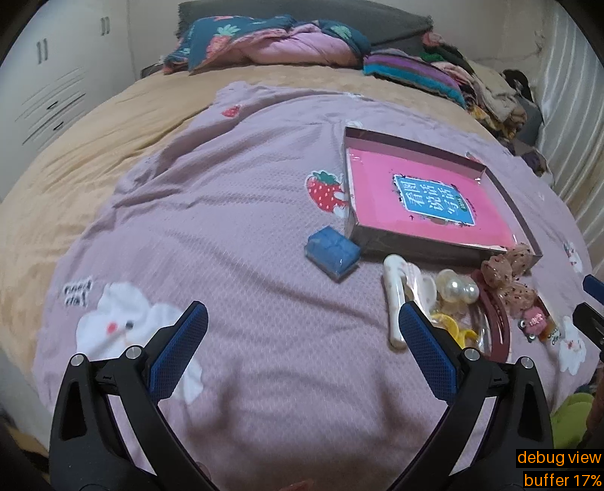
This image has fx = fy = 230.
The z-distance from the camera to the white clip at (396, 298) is 170mm.
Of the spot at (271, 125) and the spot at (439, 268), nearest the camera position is the spot at (439, 268).
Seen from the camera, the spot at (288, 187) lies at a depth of 273mm.
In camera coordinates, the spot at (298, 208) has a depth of 254mm.
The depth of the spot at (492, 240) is 253mm.
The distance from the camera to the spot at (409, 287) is 173mm.
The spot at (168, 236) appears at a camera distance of 216mm.
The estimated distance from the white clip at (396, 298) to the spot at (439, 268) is 90mm.
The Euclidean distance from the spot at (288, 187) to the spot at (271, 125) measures 164mm.
